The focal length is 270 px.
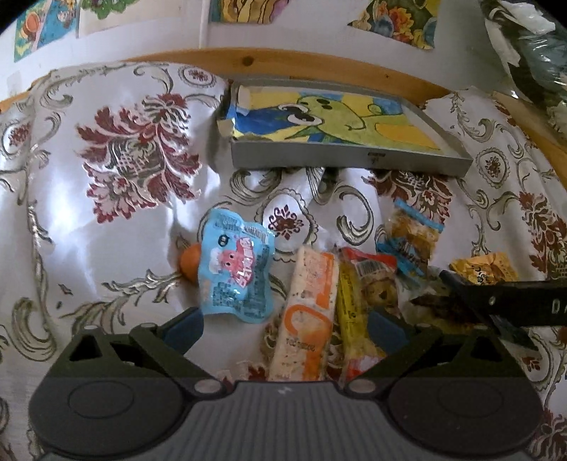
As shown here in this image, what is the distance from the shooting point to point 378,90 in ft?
1.478

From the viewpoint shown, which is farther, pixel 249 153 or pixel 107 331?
pixel 249 153

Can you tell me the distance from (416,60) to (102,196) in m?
0.685

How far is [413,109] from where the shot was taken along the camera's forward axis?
43.2 cm

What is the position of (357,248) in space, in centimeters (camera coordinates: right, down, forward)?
(7.0, 0.2, 25.0)

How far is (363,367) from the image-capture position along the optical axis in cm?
15.3

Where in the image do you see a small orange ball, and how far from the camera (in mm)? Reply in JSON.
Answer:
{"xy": [190, 264], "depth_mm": 198}

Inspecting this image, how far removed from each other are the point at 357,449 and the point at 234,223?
19.6cm

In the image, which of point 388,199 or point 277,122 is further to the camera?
point 277,122

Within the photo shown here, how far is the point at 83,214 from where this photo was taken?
0.175 m

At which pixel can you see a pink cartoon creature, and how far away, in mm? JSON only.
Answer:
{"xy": [236, 274], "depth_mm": 196}

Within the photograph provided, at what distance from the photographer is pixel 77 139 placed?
187 mm

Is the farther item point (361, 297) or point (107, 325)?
point (361, 297)

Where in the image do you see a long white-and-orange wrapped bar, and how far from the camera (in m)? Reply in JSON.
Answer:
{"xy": [306, 315], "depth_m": 0.172}

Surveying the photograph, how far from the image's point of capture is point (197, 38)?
0.381 metres

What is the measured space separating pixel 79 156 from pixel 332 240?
26.1 cm

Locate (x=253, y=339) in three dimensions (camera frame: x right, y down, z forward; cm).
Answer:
(-2.4, 6.8, 18.3)

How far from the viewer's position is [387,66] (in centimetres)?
47.1

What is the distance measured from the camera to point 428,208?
283 mm

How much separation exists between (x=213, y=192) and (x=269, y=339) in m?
0.171
